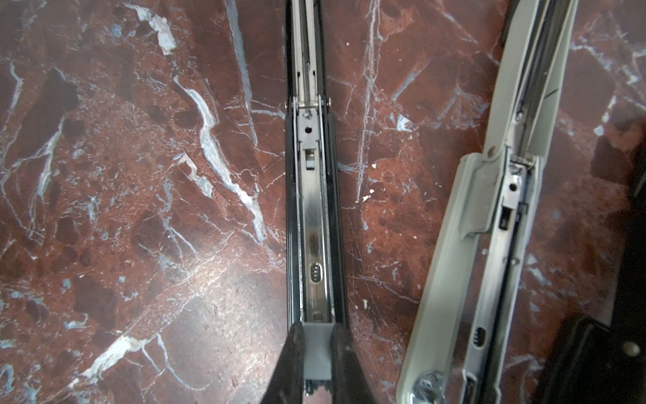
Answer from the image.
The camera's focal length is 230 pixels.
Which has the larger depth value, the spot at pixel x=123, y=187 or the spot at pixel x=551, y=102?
The spot at pixel x=123, y=187
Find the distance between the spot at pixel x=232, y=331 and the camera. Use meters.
0.141 meters
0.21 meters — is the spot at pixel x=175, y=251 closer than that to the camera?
Yes
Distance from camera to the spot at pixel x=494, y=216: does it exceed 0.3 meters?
No
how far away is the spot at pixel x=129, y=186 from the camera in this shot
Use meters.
0.156 meters
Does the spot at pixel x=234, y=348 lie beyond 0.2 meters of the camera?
No
